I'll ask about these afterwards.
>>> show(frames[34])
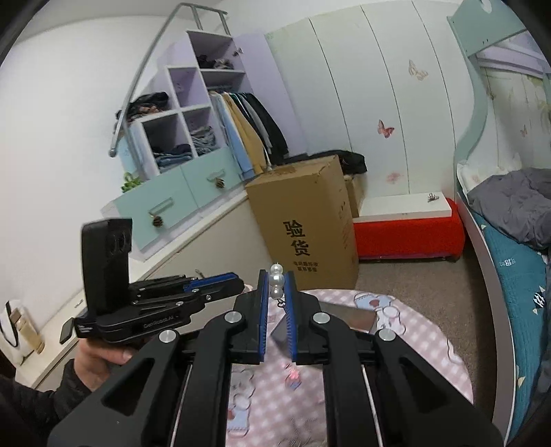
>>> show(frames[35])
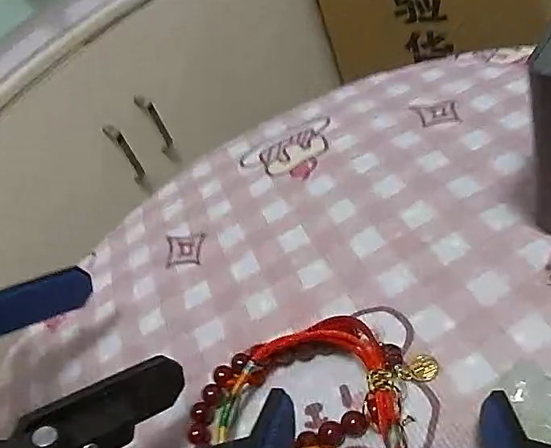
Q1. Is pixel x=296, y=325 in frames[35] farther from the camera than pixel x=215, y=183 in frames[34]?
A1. No

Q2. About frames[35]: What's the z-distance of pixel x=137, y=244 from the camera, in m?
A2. Approx. 0.26 m

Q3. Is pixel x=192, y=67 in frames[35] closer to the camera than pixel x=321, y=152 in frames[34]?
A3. Yes

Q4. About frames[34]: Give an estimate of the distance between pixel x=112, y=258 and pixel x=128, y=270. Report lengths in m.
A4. Approx. 0.04 m

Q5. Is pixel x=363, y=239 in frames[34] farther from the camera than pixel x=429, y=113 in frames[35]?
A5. Yes

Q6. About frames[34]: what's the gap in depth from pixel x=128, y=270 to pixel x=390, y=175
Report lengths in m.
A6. Approx. 1.18 m

